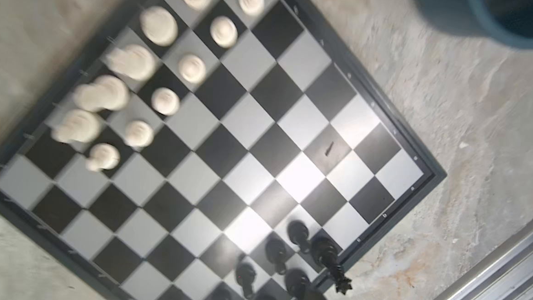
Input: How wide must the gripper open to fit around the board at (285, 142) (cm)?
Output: Approx. 24.6 cm
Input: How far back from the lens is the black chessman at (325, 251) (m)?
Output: Approx. 0.237 m
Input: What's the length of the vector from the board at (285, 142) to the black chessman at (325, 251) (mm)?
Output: Approx. 87 mm
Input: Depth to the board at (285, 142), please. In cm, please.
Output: Approx. 22.2 cm
